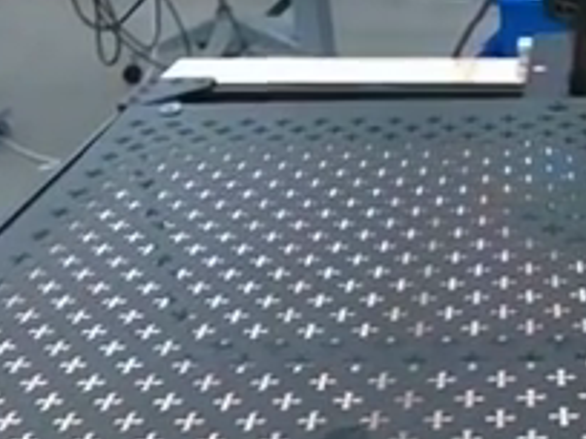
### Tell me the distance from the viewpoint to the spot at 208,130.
41.6 cm

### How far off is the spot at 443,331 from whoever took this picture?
26.3 cm

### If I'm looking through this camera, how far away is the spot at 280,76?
83.4 cm

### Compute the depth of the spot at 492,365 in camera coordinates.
24.4 cm

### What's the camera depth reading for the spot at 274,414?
24.3 cm

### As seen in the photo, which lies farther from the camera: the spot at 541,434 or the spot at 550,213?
the spot at 550,213

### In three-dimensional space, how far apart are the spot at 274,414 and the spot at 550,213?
12.8 cm

